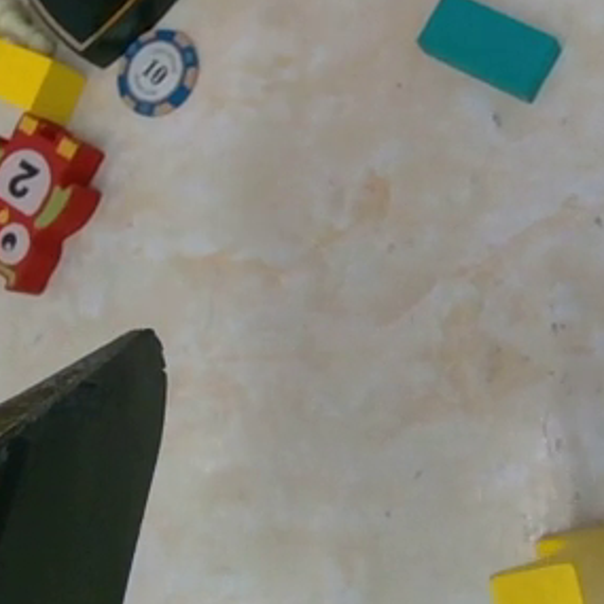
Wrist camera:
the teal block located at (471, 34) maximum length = 5.1 cm
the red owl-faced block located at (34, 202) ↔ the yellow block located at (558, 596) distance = 27.3 cm
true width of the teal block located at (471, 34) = 2.6 cm
